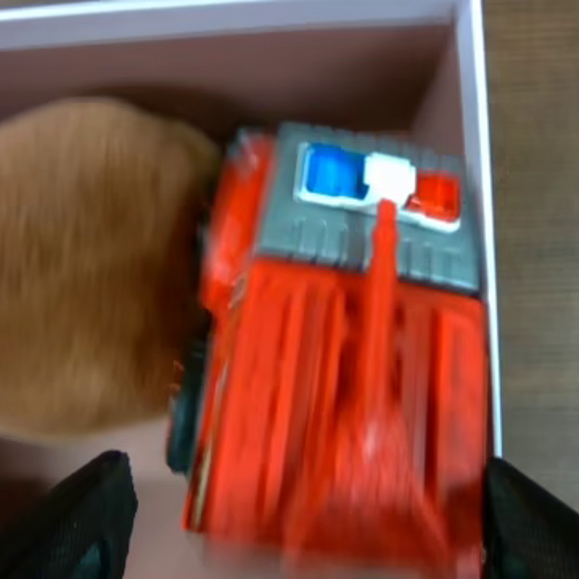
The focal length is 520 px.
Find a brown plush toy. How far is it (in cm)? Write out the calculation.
Location: (36, 243)
Edges: (14, 435), (58, 104)
Size in pixels = sqrt((58 - 14)^2 + (435 - 104)^2) = 334 px
Actual size ≈ 8.4 cm
Distance from the camera = focal length * actual size / size in pixels = 520 * 8.4 / 334 = 13.1 cm
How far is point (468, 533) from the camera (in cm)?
8.2
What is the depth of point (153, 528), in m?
0.20
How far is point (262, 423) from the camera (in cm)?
7.8
